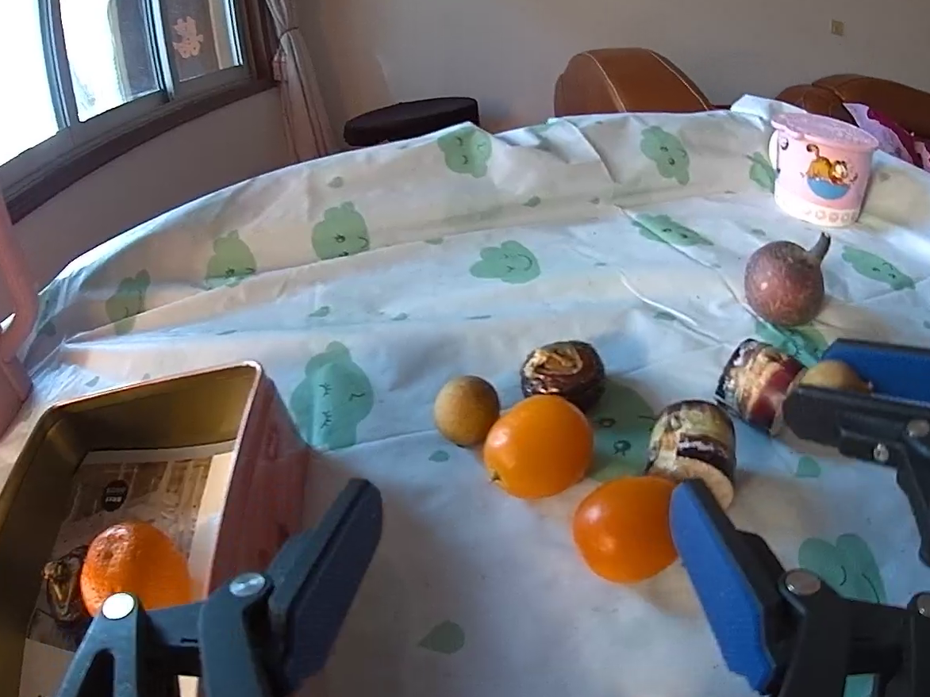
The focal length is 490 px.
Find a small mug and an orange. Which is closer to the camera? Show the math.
Small mug: pixel (823, 159), depth ~ 32.0 cm
Orange: pixel (536, 453), depth ~ 15.9 cm
Comparison: 15.9 < 32.0
Answer: orange
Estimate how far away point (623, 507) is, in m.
0.135
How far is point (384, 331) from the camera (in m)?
0.250
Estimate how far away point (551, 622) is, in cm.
13.4
